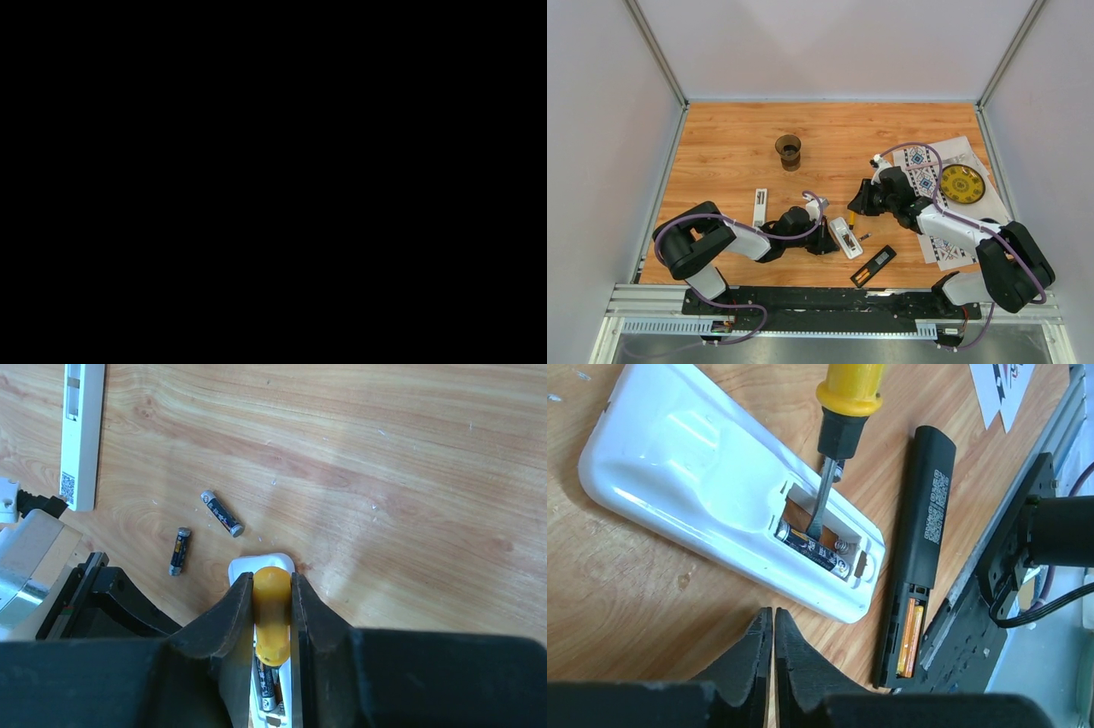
In this picture, how far from the camera is the black remote located at (923, 535) (cm)? -> I'd estimate 20.8 cm.
Tell me the sideways distance I'd have to cover to line up with the black remote located at (923, 535). (in cm) -> About 8.5 cm right.
